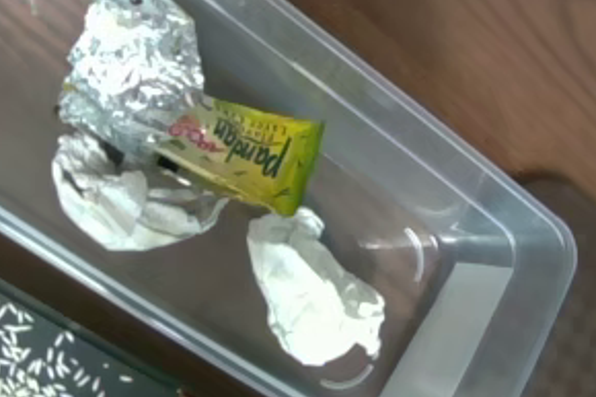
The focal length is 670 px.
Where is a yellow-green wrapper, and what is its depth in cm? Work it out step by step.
Location: (245, 147)
Opposite edges: (174, 123), (311, 172)
Size in pixels = sqrt((311 - 174)^2 + (172 - 123)^2) = 145 px
Actual size: about 6.9 cm
Depth = focal length * actual size / size in pixels = 670 * 6.9 / 145 = 31.9 cm
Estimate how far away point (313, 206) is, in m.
0.370
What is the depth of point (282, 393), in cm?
28.2
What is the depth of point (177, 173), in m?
0.311
